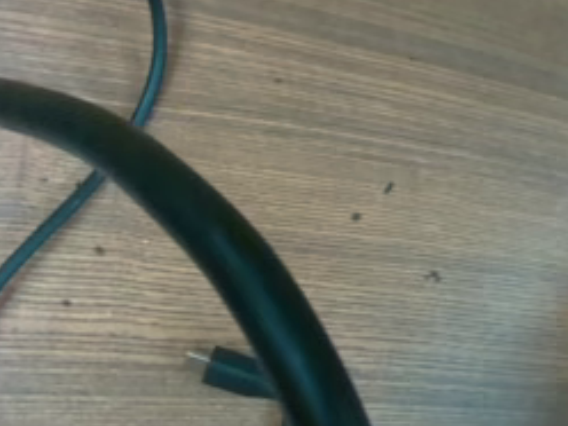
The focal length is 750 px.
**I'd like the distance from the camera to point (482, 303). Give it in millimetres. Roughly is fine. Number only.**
367

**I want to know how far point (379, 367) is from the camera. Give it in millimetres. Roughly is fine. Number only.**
349

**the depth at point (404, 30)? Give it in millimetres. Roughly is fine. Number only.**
369

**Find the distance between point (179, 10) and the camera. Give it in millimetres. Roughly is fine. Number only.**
340

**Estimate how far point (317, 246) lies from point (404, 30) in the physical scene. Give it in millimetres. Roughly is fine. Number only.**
117

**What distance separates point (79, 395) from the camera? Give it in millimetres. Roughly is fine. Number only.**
313

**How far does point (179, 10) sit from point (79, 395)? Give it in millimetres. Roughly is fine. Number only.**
168

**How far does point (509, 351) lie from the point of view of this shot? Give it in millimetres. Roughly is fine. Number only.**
369

